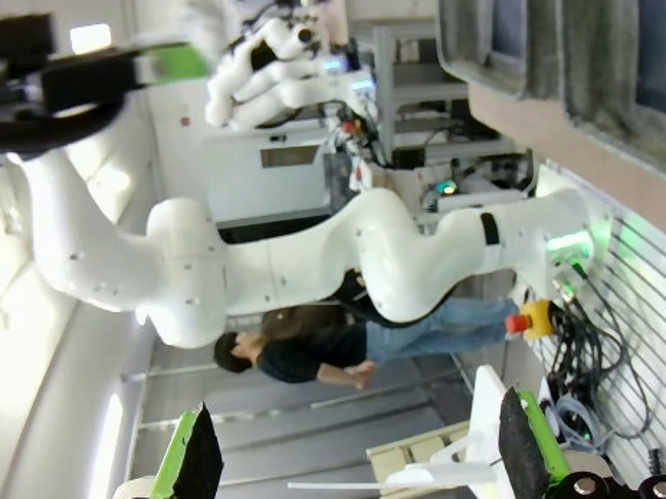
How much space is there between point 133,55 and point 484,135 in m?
2.431

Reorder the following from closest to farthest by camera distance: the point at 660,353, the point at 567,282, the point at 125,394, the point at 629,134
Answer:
1. the point at 629,134
2. the point at 660,353
3. the point at 567,282
4. the point at 125,394

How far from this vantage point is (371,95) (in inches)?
82.79

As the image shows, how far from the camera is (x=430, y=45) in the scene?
8.523 feet

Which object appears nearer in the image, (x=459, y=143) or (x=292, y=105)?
(x=292, y=105)

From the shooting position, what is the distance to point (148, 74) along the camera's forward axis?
294 millimetres

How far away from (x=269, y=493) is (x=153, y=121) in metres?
4.071

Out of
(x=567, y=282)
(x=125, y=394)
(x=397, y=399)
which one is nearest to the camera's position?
(x=567, y=282)

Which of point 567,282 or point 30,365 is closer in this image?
point 567,282

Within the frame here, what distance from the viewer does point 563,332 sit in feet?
3.014

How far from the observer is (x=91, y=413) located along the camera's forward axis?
9.155 feet

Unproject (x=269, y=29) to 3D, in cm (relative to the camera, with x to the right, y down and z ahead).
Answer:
(-27.0, -94.1, 211.3)

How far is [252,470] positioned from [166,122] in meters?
3.824

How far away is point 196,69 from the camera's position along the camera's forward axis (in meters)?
0.308

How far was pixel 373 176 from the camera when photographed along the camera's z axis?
7.999ft

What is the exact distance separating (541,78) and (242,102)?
69.39 inches

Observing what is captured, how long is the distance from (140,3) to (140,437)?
4434mm

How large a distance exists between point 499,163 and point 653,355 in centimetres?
213.4

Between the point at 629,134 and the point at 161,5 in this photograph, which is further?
the point at 161,5

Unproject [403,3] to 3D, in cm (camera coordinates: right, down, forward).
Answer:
(43.3, -153.8, 303.3)

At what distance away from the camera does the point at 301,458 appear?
3.478 metres

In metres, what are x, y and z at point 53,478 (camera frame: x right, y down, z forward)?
(-1.393, 1.116, 2.189)

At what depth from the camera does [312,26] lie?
2080 mm
